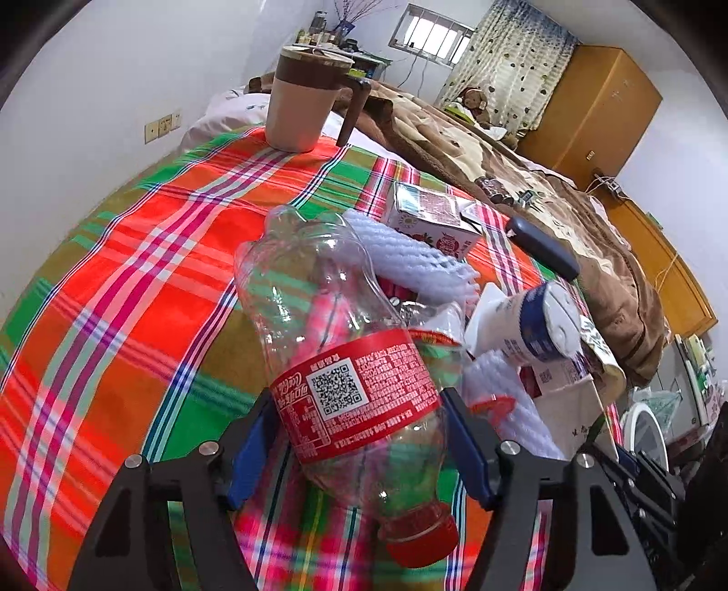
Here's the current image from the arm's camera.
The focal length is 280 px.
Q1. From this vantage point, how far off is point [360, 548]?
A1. 9.6 cm

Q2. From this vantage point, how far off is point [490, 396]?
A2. 14.6 cm

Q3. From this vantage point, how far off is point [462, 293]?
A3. 18.2 cm

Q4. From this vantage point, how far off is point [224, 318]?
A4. 14.4 cm

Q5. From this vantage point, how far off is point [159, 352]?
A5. 11.9 cm

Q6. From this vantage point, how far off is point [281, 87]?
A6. 22.3 cm

